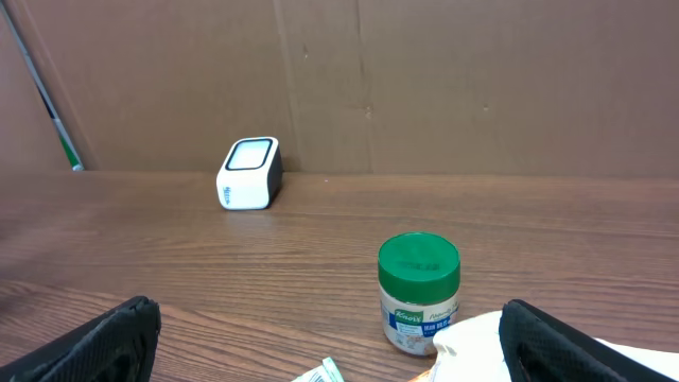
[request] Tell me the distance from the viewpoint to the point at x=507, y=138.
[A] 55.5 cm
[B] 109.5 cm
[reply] A
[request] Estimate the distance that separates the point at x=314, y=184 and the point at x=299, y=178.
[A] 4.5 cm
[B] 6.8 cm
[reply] A
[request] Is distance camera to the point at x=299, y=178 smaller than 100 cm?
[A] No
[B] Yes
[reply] B
